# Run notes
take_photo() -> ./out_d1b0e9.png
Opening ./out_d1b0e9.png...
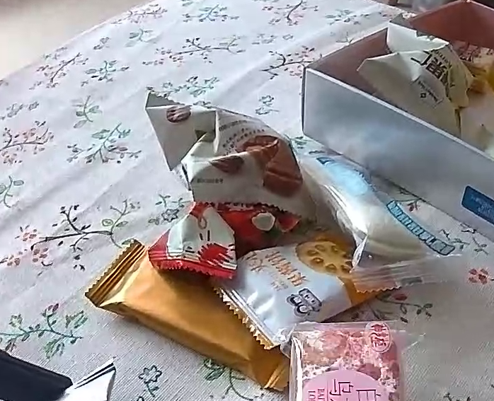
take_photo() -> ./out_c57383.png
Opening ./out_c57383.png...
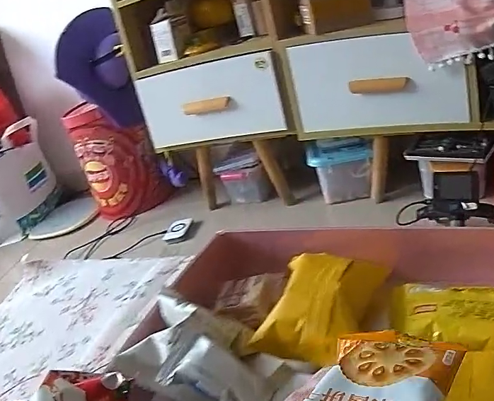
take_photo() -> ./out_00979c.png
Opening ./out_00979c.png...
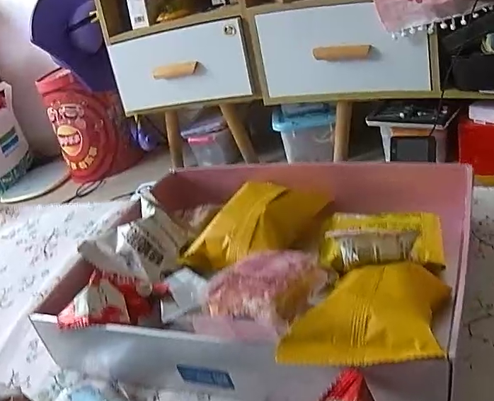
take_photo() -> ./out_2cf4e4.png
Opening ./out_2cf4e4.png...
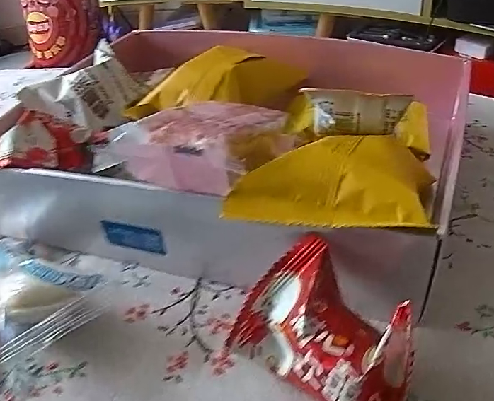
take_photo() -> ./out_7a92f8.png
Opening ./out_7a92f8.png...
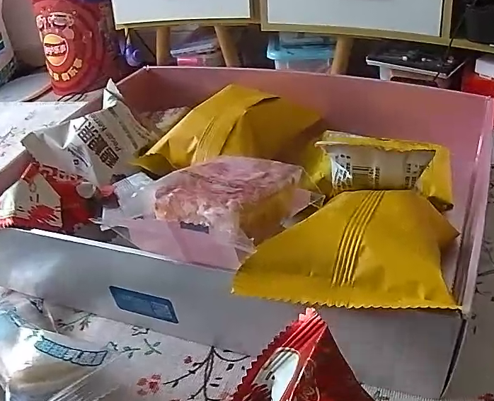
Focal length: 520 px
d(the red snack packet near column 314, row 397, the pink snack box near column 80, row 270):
132 mm
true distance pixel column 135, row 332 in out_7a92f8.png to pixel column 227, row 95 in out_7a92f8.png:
156 mm
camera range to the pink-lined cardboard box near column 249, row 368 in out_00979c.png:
243 mm
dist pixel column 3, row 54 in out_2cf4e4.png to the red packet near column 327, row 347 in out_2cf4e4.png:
1866 mm
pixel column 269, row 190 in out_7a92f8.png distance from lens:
197 mm
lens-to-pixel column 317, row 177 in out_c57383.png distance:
1332 mm
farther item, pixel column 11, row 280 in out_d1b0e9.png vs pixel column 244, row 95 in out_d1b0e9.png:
Pixel column 244, row 95 in out_d1b0e9.png
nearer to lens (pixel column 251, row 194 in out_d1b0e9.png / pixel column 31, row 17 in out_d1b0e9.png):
Pixel column 251, row 194 in out_d1b0e9.png
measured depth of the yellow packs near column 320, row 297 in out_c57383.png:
299 mm
